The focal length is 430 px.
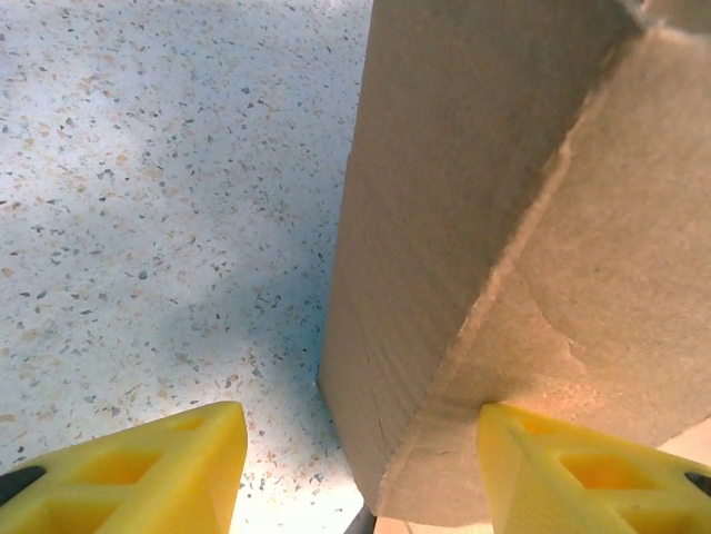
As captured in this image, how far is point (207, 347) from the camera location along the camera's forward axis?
16.5cm

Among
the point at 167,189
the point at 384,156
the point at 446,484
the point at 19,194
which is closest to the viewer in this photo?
the point at 384,156

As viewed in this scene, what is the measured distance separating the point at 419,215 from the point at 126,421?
0.412 feet

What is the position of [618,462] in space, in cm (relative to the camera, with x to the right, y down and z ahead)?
(4.1, 3.1, 6.8)

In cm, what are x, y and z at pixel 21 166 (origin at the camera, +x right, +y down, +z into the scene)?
(-12.0, -3.6, 15.4)

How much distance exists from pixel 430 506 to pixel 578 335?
9.5 cm

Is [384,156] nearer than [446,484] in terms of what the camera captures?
Yes

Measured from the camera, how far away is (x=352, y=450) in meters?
0.150

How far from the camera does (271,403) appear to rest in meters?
0.170

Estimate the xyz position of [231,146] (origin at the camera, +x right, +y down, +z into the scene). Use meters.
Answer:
(-0.058, -0.056, 0.202)

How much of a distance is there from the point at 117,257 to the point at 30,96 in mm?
72

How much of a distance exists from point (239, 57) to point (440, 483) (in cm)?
21.5

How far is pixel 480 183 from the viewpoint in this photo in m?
0.062

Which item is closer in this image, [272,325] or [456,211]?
[456,211]

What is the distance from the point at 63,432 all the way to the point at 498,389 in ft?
0.433

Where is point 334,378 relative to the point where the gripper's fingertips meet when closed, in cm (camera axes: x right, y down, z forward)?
(-0.8, 0.5, 5.7)

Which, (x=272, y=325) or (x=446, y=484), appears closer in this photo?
(x=446, y=484)

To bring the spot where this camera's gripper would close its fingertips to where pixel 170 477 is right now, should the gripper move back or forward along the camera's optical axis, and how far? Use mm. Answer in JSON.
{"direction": "back", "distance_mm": 32}

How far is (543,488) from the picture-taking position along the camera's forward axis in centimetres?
6.2

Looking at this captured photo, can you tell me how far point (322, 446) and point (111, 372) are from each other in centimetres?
8.4

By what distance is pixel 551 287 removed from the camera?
0.067 metres

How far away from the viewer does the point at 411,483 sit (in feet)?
0.406

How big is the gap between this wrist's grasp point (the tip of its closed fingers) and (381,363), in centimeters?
1.7

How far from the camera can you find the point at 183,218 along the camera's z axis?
7.00 inches

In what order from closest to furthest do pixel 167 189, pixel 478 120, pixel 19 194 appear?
pixel 478 120
pixel 19 194
pixel 167 189

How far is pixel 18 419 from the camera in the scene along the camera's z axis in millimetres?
130

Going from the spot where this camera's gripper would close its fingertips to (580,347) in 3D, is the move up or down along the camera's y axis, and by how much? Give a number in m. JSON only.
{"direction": "up", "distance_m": 0.019}
